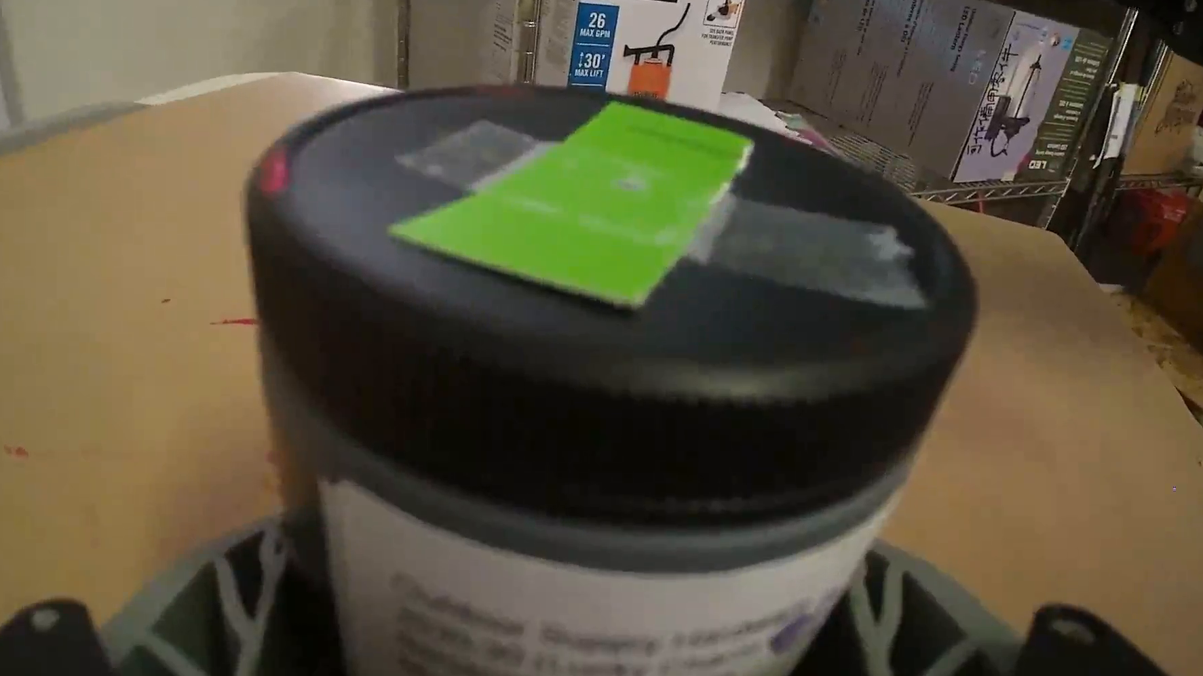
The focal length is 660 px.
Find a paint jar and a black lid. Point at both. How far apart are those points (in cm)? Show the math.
Paint jar: at (600, 517), depth: about 4.8 cm
Black lid: at (739, 396), depth: about 4.4 cm
Gap in the image plane: about 1.3 cm
Depth gap = 4.8 - 4.4 = 0.4 cm
Straight-line distance = sqrt(gap in the image plane^2 + depth gap^2) = sqrt(1.3^2 + 0.4^2) = 1.4 cm
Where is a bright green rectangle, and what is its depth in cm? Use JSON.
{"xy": [600, 213], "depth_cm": 6.0}
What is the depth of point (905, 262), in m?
0.060
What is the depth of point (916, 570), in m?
0.084
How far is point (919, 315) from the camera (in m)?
0.053
